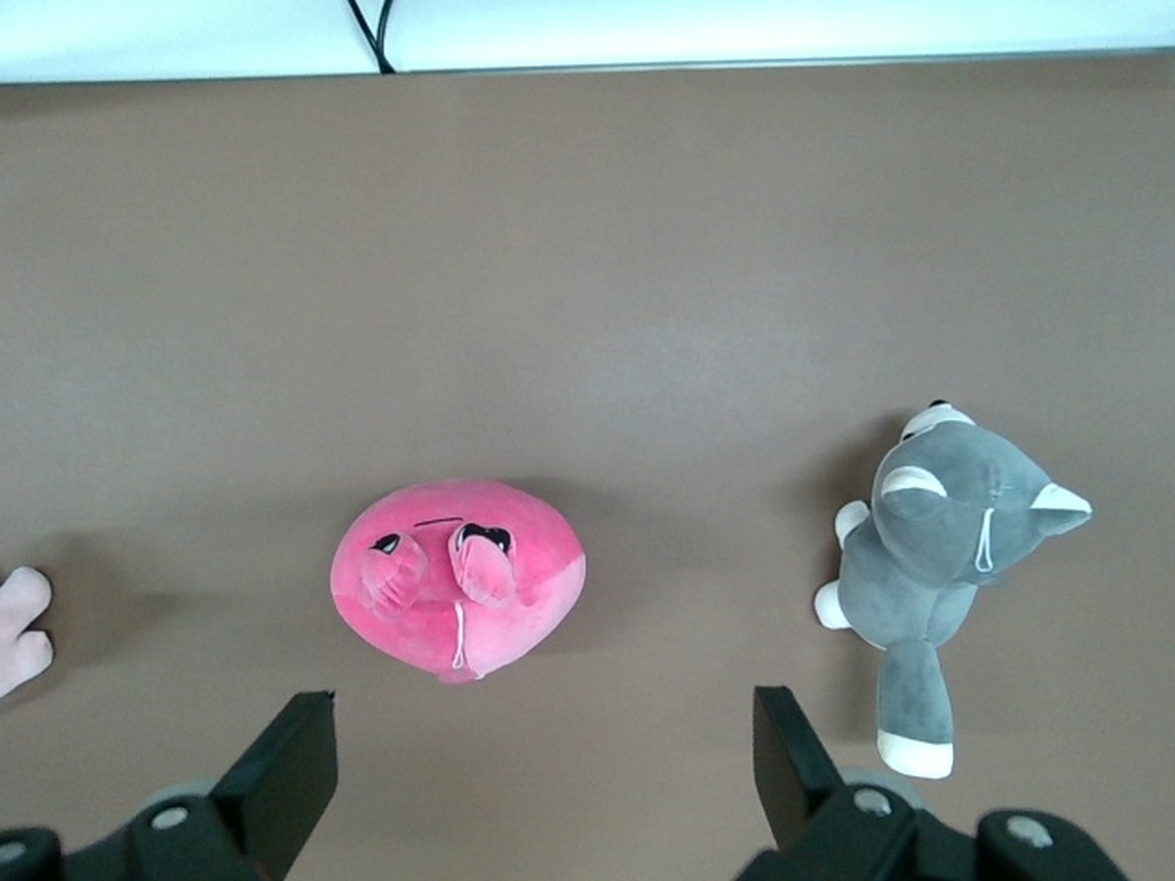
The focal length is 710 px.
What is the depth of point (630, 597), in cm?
62.4
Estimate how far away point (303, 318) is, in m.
0.614
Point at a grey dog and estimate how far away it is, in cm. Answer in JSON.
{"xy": [944, 553], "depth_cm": 48.3}
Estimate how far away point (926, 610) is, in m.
0.529
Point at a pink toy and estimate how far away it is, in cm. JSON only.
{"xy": [461, 571], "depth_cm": 44.3}
